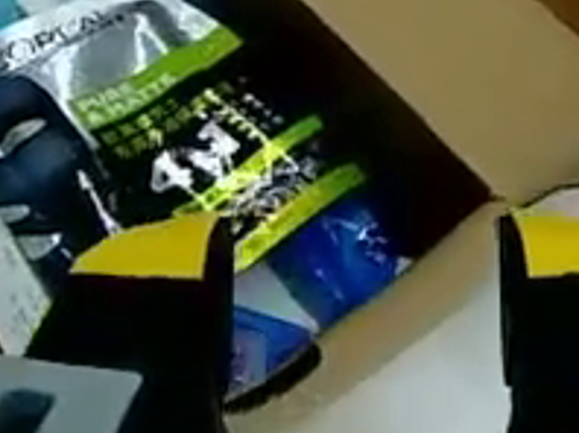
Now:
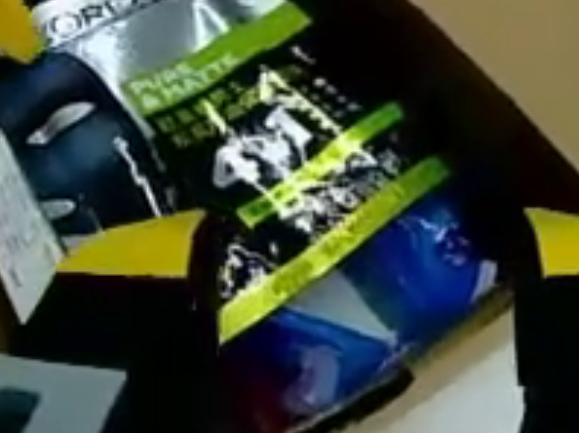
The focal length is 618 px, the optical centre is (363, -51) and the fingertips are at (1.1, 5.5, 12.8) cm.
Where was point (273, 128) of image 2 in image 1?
[205, 139]
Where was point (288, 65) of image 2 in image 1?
[220, 83]
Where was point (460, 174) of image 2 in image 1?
[375, 178]
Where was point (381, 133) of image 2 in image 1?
[303, 142]
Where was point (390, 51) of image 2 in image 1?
[313, 68]
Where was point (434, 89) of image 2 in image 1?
[357, 103]
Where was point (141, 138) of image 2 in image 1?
[88, 150]
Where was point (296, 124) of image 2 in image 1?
[226, 135]
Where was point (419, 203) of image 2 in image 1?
[337, 204]
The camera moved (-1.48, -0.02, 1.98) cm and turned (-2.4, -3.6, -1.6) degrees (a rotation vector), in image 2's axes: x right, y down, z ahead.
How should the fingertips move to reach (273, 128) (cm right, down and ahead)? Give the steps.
In image 1: (205, 139)
Lens distortion: too large to triangulate
Depth ≈ 18.2 cm
Right of the camera ≈ -2.8 cm
Down from the camera ≈ 5.5 cm
From the fingertips = (right, down, depth) - fingertips = (-2.8, 5.5, 18.2) - (1.1, 5.5, 12.8) = (-3.9, 0.0, 5.4) cm
Between the fingers? no
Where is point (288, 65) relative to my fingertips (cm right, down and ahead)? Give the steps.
In image 1: (220, 83)
Lens distortion: too large to triangulate
Depth ≈ 20.5 cm
Right of the camera = (x - centre x) * depth / focal length = (288 - 363) * 20.5 / 618 = -2.5 cm
Down from the camera = (y - centre y) * depth / focal length = (65 - (-51)) * 20.5 / 618 = 3.8 cm
From the fingertips = (right, down, depth) - fingertips = (-2.5, 3.8, 20.5) - (1.1, 5.5, 12.8) = (-3.6, -1.7, 7.7) cm
Between the fingers? no
